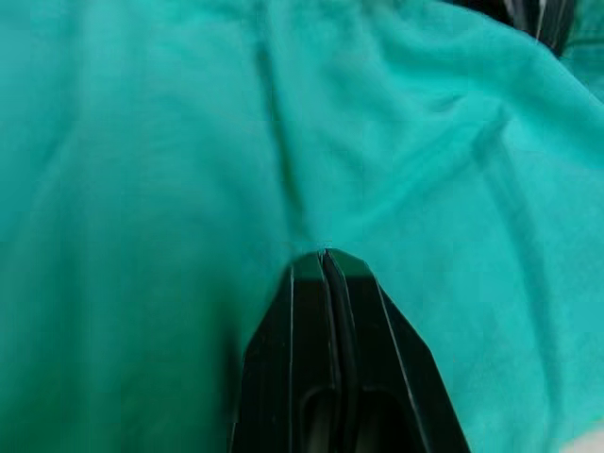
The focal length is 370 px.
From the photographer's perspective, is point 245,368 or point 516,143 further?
point 516,143

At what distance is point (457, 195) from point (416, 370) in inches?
2.50

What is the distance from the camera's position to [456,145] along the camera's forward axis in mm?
113

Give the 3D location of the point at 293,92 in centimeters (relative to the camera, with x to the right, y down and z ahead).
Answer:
(-0.3, -4.0, 11.2)

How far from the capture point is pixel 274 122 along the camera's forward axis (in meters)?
0.108

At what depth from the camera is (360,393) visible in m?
0.056

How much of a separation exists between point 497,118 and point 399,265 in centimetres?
6.1

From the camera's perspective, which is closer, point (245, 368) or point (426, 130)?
point (245, 368)

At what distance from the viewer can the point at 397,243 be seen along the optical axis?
0.102 meters

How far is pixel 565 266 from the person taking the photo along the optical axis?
3.88 inches

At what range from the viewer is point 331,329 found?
2.59 inches

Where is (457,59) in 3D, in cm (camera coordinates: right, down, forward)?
(5.2, -5.5, 12.2)

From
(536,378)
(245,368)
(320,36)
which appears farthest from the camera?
(320,36)

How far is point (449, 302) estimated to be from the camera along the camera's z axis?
9.5 cm

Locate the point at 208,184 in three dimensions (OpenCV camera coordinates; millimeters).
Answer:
(-24, -10, 95)

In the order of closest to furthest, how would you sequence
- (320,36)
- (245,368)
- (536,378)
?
(245,368) < (536,378) < (320,36)

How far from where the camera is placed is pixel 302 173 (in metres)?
0.103

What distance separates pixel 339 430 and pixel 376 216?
0.058 meters

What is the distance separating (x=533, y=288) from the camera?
0.097 metres

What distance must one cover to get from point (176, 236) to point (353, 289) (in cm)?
4.4

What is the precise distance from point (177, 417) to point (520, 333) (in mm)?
83

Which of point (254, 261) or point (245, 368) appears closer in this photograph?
point (245, 368)

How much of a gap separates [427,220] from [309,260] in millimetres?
42
